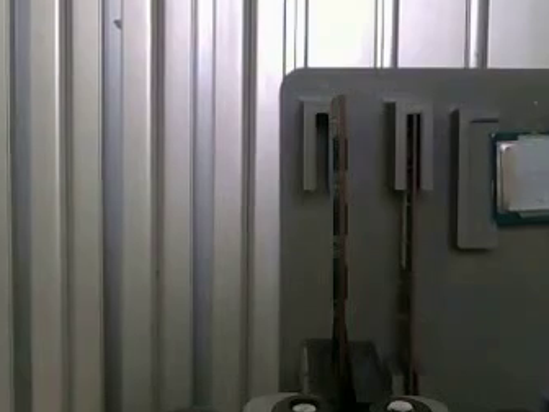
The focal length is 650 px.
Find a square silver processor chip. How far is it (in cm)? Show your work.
Location: (536, 182)
Opposite edges: (535, 134), (535, 218)
Size in the image = 218 - 134 = 84 px
Real size ≈ 3.4 cm
Distance = focal length · real size / size in the image = 650 · 3.4 / 84 = 26.3 cm
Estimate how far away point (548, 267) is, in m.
0.278
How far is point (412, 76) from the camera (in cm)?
27.3
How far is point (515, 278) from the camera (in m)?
0.278
